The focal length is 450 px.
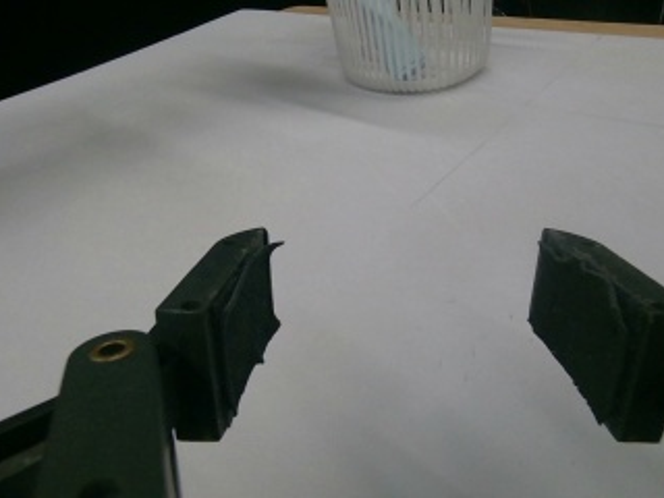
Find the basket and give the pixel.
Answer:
(409,40)

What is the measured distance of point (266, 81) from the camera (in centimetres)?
41.6

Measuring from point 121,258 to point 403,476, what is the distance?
0.19 m

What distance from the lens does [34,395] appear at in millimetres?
189

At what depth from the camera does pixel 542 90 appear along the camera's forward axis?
1.007 ft

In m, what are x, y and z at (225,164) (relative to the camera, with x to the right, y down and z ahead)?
(-0.071, -0.056, 0.309)

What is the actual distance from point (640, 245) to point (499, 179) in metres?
0.08

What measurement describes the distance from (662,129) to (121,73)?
20.19 inches

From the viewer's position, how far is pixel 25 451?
0.209ft

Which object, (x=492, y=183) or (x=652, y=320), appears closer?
(x=652, y=320)

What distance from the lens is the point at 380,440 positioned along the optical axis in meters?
0.14

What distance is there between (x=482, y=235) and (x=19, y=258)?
254mm

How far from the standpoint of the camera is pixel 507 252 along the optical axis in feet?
0.64

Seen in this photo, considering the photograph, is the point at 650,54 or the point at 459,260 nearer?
the point at 459,260

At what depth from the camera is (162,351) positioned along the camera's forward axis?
71mm

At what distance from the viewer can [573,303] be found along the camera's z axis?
85 mm

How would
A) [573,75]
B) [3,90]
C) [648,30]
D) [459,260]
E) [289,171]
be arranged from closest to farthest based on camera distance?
[459,260]
[289,171]
[573,75]
[648,30]
[3,90]

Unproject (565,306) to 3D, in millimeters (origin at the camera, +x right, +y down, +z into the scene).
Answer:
(47, 12, 88)
